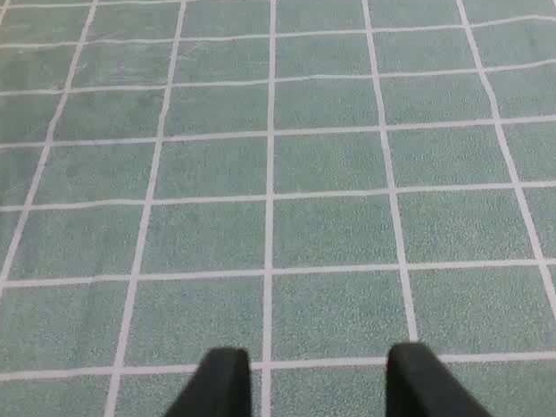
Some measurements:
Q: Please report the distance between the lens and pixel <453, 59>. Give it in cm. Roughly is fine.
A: Somewhere near 38 centimeters.
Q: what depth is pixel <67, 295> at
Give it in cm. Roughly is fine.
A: Roughly 29 centimeters.
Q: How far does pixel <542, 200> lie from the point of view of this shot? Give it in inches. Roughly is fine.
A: Depth: 12 inches.
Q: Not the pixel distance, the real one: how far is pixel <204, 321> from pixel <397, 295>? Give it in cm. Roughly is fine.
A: About 7 centimeters apart.
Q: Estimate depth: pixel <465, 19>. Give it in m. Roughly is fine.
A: About 0.41 meters from the camera.
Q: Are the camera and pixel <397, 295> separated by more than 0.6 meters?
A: no
